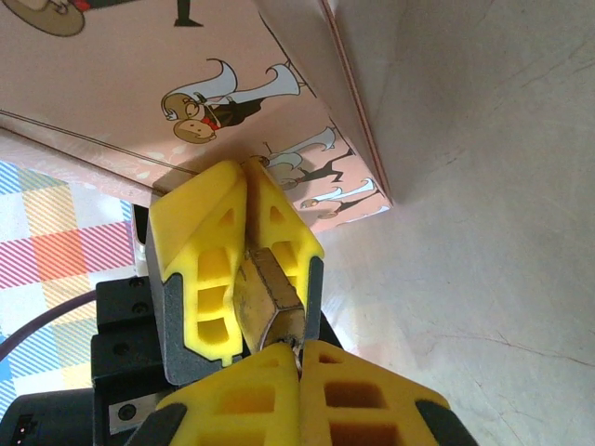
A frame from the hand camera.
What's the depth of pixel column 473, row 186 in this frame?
Maybe 15.2 cm.

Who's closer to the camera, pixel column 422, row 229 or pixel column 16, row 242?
Pixel column 422, row 229, by the look of it.

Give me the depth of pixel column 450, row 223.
Depth: 17.5 cm.

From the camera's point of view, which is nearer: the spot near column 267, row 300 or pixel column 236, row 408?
pixel column 236, row 408

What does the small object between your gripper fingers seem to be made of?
Brass-colored metal

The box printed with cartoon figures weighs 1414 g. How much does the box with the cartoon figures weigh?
1414 g

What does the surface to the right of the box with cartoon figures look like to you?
It is a plain, pale greyish surface with a few thin, crack-like lines.

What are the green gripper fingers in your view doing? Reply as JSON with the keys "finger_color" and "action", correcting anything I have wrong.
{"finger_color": "yellow, not green", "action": "holding a small brass-colored object"}

